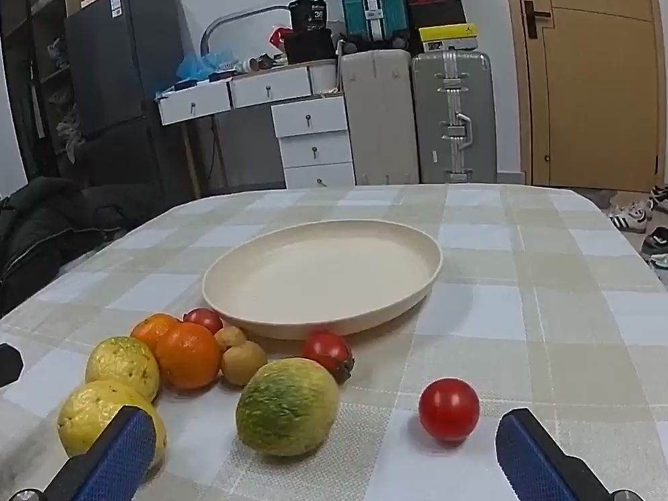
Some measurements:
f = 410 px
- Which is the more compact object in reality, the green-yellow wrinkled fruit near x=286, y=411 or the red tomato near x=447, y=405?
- the red tomato
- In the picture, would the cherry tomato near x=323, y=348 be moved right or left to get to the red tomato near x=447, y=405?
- right
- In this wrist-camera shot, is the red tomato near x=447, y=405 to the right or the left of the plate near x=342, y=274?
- right
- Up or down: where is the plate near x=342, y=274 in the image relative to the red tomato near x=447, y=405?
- up
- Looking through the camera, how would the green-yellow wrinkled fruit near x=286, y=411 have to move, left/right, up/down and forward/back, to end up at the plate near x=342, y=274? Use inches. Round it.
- right: 1 inch / up: 3 inches / forward: 7 inches
